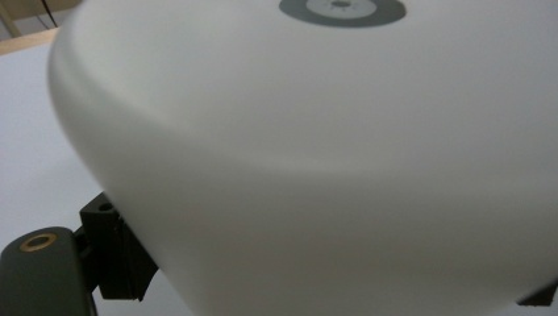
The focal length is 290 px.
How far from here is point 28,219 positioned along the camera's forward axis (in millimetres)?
157

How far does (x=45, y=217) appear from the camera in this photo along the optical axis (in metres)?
0.158

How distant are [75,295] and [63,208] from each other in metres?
0.156

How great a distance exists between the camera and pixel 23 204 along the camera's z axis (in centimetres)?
16.3

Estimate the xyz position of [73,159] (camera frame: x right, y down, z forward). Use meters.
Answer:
(-0.136, 0.001, 0.188)

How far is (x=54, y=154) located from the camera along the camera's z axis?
190 millimetres

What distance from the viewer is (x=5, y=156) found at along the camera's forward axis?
0.620ft

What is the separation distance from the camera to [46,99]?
0.761 ft

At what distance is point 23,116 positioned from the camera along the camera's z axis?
8.51 inches

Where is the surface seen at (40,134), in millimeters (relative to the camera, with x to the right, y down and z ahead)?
(-171, -17, 203)

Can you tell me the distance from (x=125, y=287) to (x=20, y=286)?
0.018 metres

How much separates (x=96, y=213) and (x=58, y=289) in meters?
0.014

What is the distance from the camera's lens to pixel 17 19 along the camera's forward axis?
1176 millimetres

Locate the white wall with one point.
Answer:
(316, 163)
